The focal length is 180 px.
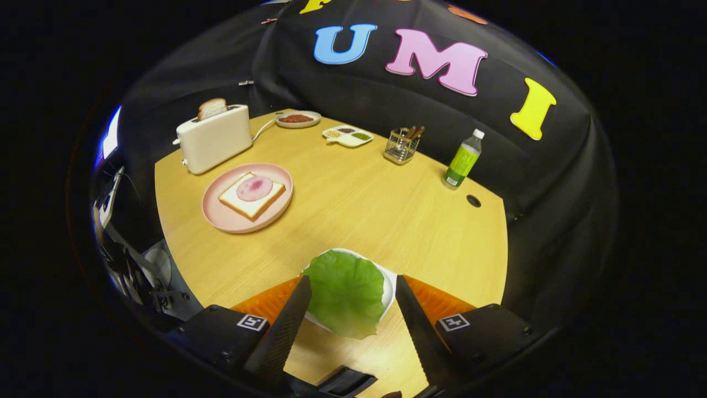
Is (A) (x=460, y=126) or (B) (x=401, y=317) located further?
(A) (x=460, y=126)

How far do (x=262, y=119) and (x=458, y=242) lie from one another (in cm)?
92.8

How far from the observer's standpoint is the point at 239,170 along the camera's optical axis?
13.25 inches

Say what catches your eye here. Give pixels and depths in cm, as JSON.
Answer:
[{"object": "green bottle", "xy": [463, 160], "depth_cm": 42.1}, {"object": "round pink ham slice", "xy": [254, 188], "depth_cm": 30.4}, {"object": "pink plate", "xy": [221, 218], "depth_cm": 26.0}, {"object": "white toaster", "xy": [216, 138], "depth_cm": 32.1}, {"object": "green lettuce leaf", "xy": [344, 292], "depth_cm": 20.2}, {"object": "divided condiment dish", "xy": [348, 136], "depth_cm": 59.2}]

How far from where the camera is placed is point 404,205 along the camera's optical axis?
0.394 metres

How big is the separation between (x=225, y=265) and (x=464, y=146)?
60.3 centimetres

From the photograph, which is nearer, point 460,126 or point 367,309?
point 367,309

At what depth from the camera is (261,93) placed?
79.0 cm

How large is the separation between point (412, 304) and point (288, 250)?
0.222m

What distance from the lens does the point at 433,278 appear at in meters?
0.266

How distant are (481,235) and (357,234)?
304 millimetres

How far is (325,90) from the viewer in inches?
26.63

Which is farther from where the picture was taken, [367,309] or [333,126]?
[333,126]

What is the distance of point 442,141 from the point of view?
61.4 cm

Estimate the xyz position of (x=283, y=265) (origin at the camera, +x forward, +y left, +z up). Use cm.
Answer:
(24.0, 11.4, -10.2)

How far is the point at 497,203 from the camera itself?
486mm

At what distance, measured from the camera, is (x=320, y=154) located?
506 millimetres

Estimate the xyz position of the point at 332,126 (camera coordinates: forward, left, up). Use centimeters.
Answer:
(68.8, 11.4, 38.5)
